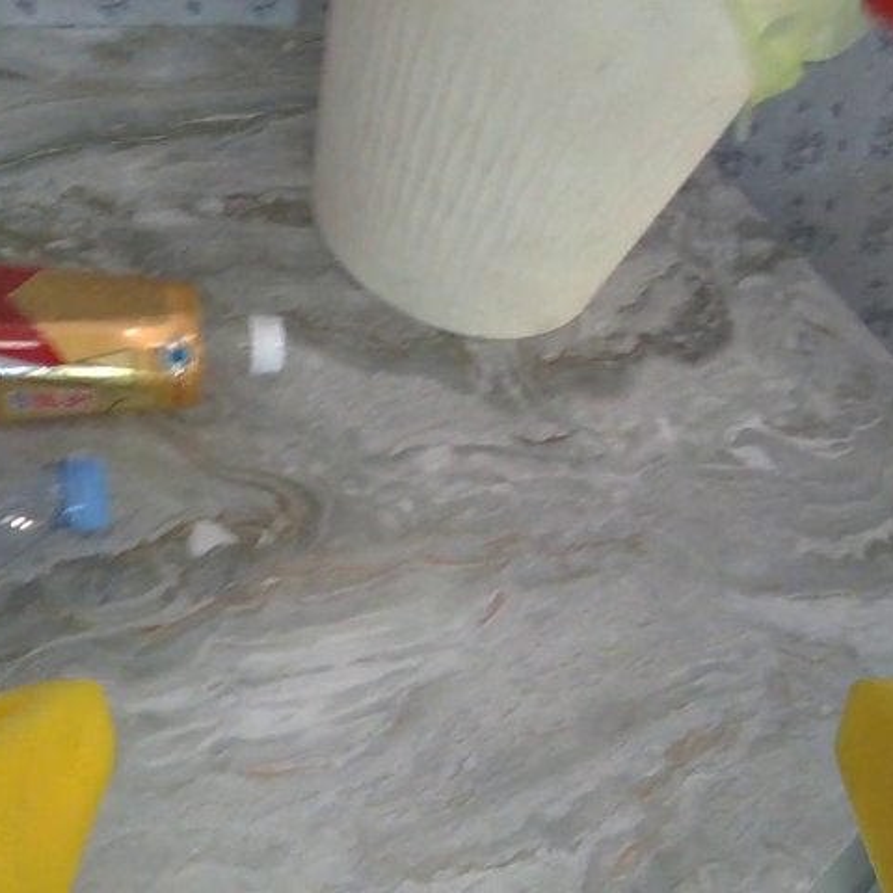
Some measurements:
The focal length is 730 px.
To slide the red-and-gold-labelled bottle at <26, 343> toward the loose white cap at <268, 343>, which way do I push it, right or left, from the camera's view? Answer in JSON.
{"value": "right"}

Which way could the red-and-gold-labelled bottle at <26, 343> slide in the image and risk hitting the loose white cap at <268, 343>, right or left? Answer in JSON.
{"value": "right"}

